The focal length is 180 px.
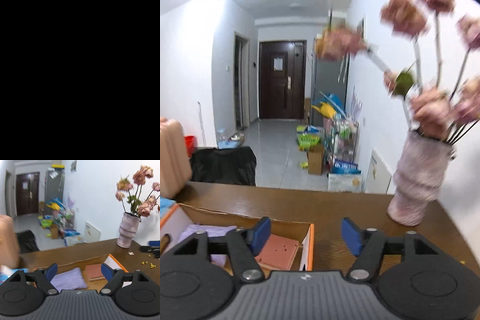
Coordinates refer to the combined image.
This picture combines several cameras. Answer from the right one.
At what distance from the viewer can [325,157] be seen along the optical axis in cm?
225.2

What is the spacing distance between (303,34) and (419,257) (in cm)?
479.5

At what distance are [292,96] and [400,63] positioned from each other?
378.5 centimetres

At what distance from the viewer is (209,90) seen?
2.157 m

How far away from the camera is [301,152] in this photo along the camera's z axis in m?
2.759

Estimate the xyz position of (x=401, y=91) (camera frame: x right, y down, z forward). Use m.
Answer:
(0.147, -0.124, 0.290)

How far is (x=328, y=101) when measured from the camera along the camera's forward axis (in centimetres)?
254.8

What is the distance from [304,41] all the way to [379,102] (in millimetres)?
3551

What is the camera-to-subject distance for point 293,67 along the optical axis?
406.9 cm

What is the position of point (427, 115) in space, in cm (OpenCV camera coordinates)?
(14.2, -6.2, 20.7)

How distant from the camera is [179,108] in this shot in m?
2.185

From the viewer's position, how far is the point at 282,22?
11.087 ft

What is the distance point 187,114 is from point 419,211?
10.057 ft

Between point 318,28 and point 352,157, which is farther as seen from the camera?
point 318,28

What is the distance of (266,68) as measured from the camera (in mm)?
4026

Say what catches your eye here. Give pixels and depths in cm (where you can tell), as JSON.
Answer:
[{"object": "folded purple cloth", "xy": [208, 230]}, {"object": "open cardboard box", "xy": [309, 244], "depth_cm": 28.9}, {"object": "reddish-brown sponge", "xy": [278, 251], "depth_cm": 30.2}]

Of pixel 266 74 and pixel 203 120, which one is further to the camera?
pixel 266 74

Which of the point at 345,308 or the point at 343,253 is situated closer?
the point at 345,308
